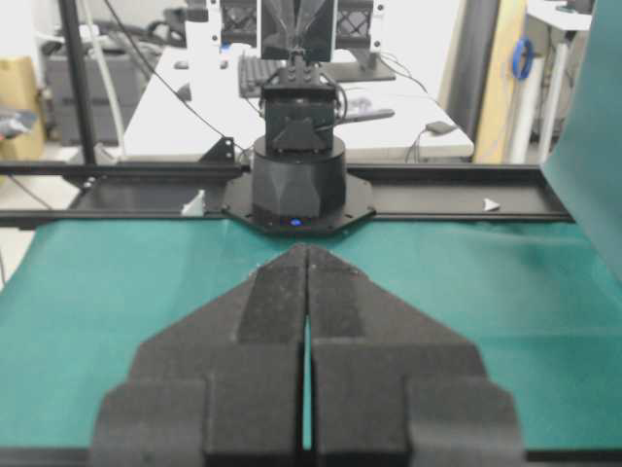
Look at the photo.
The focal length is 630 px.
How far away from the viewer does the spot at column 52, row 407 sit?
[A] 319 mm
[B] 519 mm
B
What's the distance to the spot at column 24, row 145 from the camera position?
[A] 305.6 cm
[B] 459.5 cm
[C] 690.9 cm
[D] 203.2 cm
A
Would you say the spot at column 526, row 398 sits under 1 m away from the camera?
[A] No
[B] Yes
B
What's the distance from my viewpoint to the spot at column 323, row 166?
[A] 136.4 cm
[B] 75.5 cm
B
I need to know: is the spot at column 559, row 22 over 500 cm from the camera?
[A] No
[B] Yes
A
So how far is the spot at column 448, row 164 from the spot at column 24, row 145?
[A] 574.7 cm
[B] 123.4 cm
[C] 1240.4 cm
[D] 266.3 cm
D
